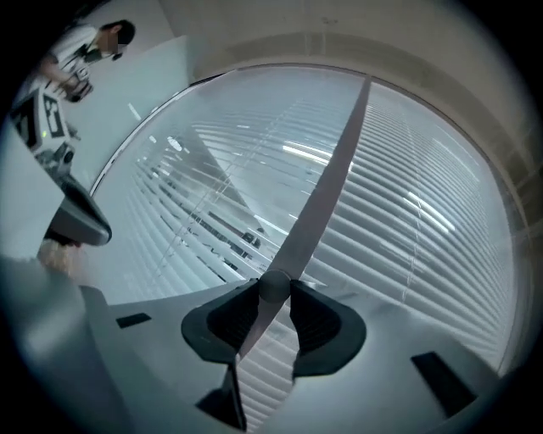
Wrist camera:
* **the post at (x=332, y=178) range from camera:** 14.8 centimeters.
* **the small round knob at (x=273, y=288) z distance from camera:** 10.8 centimeters.
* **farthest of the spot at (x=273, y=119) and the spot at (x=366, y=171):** The spot at (x=273, y=119).
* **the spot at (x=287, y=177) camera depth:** 18.0 centimeters.
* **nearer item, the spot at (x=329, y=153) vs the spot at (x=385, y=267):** The spot at (x=385, y=267).
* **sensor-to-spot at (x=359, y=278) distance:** 10.7 centimeters.
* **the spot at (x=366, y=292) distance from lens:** 9.9 centimeters.
